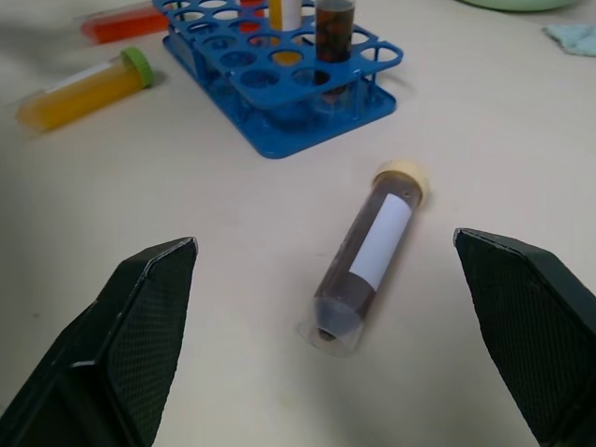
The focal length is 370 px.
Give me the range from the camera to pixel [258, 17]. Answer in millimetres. 340 millimetres.
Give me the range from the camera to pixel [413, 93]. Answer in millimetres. 323 millimetres.
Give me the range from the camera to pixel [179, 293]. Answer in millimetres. 87 millimetres.
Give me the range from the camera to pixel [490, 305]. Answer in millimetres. 84 millimetres.
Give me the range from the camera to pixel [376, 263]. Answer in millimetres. 179 millimetres.
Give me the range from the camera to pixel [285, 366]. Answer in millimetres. 169 millimetres.
